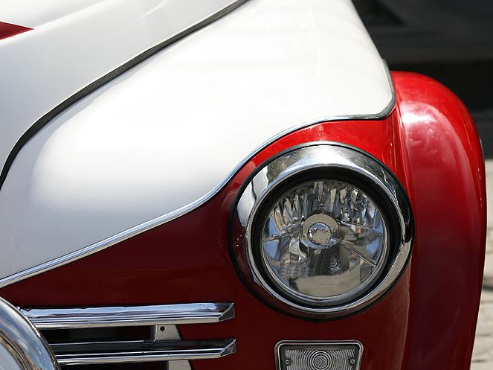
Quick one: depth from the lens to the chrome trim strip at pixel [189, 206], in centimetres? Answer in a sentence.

The estimated depth of the chrome trim strip at pixel [189, 206] from the camera is 172.0 cm.

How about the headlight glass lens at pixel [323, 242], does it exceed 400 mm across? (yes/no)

no

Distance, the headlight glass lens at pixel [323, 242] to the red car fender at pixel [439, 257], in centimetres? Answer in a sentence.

The 3D distance between the headlight glass lens at pixel [323, 242] and the red car fender at pixel [439, 257] comes to 19.1 cm.

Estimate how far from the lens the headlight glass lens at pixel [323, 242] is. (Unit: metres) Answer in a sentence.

The estimated depth of the headlight glass lens at pixel [323, 242] from the camera is 1.693 m.

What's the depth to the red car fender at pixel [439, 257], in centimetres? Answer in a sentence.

The range from the camera to the red car fender at pixel [439, 257] is 177.6 cm.

